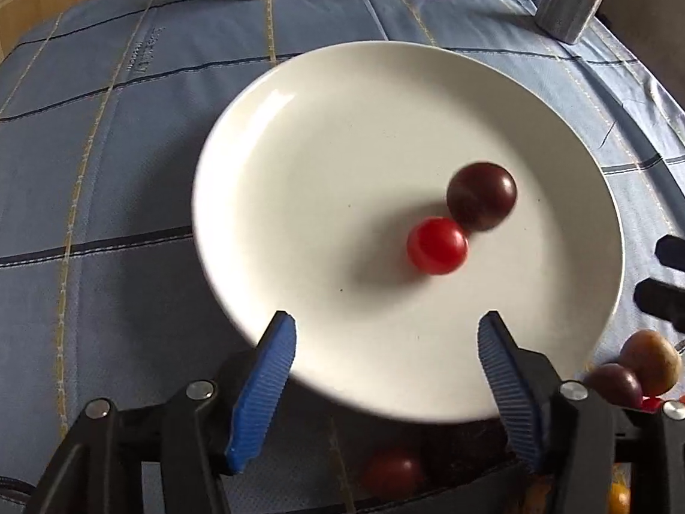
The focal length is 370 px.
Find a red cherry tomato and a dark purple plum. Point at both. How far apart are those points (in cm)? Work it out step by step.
Red cherry tomato: at (438, 245), depth ≈ 17.6 cm
Dark purple plum: at (482, 195), depth ≈ 19.1 cm
Offset across the image ≈ 3.7 cm
Depth offset = 19.1 − 17.6 = 1.5 cm
Total distance = √(offset across the image² + depth offset²) = √(3.7² + 1.5²) = 4.0 cm
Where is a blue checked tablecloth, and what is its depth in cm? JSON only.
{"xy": [91, 144], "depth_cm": 21.3}
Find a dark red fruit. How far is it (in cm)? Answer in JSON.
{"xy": [392, 472], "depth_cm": 13.3}
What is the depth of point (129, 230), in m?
0.189
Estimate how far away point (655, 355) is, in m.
0.160
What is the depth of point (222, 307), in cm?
14.1
